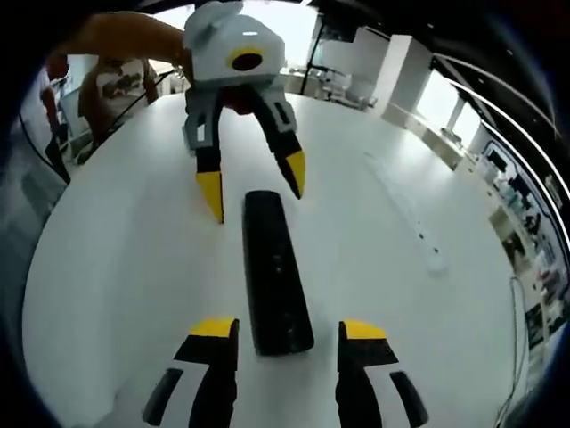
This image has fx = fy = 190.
From the lens, the socket strip @ (x=405, y=214) is about 244 mm away.
To grasp the remote @ (x=274, y=267), the gripper must open about 42 mm.
Measured in 3D, the distance from the socket strip @ (x=405, y=214) to the remote @ (x=274, y=267) is 220 mm.
